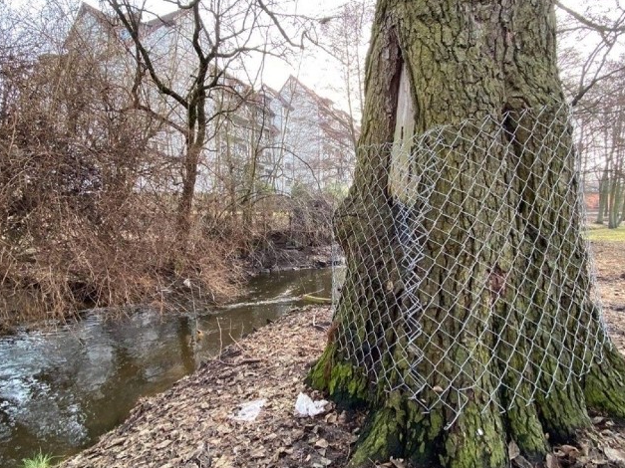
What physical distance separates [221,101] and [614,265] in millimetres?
10114

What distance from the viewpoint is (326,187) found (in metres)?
13.6

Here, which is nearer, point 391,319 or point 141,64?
point 391,319

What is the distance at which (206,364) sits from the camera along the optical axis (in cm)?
437

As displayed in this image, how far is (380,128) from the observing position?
2.25 meters

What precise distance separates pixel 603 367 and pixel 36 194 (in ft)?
20.7

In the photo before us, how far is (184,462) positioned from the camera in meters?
2.23

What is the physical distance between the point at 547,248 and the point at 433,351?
78 cm

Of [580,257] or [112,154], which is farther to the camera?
[112,154]

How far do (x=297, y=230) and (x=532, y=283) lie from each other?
10651 millimetres

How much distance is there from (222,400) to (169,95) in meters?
7.91

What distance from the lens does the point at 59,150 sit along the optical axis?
570 centimetres

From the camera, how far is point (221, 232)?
9.59 m

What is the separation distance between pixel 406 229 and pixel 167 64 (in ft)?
32.2

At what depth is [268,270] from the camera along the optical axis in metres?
11.5

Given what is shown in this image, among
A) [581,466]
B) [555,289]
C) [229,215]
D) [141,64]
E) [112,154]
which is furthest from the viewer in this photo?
[229,215]

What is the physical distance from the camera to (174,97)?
30.0 feet

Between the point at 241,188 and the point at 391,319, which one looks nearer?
the point at 391,319

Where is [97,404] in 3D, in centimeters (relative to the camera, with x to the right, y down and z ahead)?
(-230, 182, 428)

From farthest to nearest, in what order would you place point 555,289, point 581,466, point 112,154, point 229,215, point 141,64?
point 229,215, point 141,64, point 112,154, point 555,289, point 581,466

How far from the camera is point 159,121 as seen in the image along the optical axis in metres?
8.23

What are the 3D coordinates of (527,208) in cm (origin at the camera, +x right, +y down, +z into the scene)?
(107, -13, 201)

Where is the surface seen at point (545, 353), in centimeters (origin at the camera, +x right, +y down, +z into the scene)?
(110, 57, 191)
